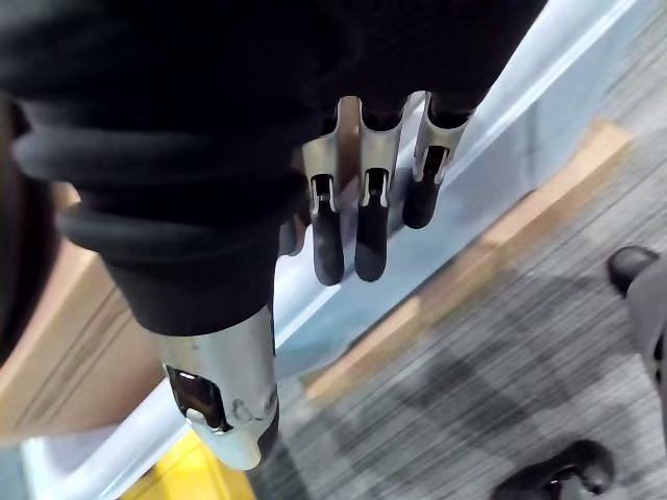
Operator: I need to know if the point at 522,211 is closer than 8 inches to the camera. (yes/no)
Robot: no
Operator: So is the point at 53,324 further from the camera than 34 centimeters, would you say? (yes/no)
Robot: no
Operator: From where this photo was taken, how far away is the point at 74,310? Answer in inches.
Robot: approximately 5.5 inches
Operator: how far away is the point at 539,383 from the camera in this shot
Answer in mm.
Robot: approximately 483 millimeters
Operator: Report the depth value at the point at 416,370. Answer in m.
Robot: approximately 0.581 meters
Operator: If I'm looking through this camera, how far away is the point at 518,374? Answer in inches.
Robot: approximately 19.6 inches
